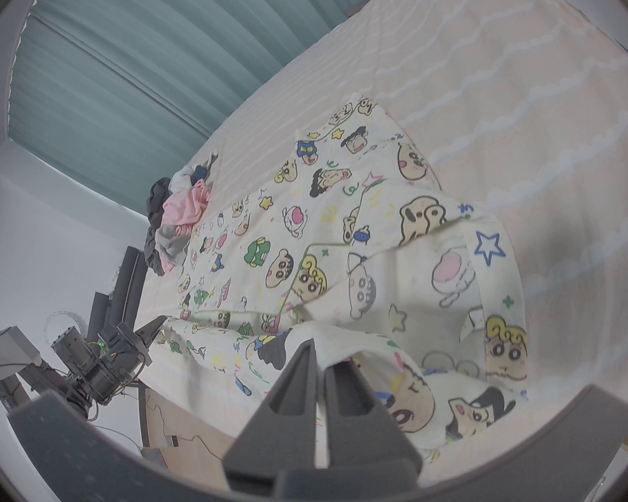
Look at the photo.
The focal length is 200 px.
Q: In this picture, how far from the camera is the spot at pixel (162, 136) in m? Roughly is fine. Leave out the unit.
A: 1.27
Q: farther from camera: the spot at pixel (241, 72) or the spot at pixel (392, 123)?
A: spot at pixel (241, 72)
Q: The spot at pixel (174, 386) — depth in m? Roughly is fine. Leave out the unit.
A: 0.35
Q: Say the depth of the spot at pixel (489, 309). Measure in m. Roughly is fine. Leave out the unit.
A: 0.11
